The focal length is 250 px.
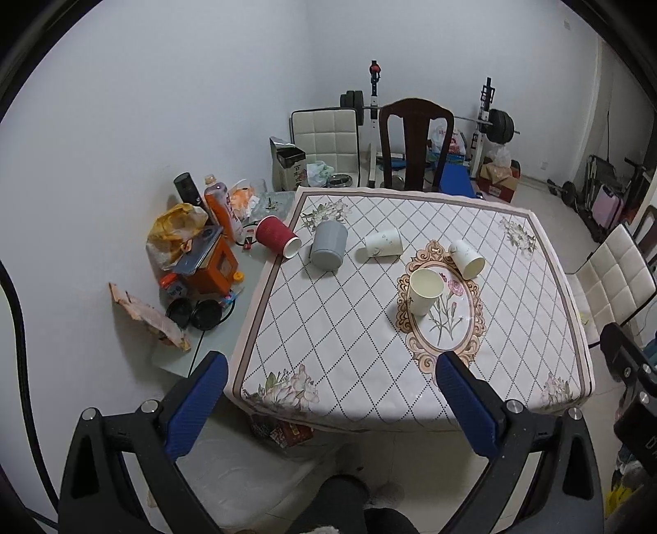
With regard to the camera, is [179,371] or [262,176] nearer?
[179,371]

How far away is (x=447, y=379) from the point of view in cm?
9.7

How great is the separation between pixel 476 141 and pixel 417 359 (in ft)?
7.373

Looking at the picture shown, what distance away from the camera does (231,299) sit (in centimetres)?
59.0

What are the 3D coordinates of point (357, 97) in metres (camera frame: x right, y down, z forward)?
(0.209, -1.444, 1.625)

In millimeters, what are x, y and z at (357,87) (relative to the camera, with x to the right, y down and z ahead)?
(229, -1637, 1705)

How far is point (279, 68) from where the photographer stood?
0.966 metres

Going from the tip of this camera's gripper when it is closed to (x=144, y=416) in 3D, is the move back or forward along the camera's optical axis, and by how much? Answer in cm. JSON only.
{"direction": "back", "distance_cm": 7.2}

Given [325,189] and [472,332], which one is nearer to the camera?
[472,332]

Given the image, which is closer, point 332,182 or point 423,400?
point 423,400

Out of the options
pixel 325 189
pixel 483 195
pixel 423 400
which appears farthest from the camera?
pixel 483 195

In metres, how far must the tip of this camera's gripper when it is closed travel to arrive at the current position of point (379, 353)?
0.382

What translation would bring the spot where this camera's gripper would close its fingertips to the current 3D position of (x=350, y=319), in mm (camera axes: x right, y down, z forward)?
(43, 54, 405)

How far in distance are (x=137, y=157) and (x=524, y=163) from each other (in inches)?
124.06

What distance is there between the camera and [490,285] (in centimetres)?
54.9

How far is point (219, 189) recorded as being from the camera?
1.928 feet

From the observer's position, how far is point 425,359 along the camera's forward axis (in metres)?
0.462

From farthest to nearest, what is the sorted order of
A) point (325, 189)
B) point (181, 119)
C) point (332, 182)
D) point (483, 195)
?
point (483, 195) > point (332, 182) > point (325, 189) > point (181, 119)

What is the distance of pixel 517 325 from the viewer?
47.1cm

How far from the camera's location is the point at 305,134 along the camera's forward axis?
4.422 ft

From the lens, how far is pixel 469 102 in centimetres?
160.9

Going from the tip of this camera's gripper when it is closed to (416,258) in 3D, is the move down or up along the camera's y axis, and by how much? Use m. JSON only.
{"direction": "up", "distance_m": 0.085}

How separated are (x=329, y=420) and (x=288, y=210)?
613 millimetres

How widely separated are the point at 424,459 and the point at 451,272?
862 mm

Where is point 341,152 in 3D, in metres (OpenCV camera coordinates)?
(0.066, -0.759, 1.389)

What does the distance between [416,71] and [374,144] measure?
85.2 cm

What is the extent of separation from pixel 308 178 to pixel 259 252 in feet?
2.537
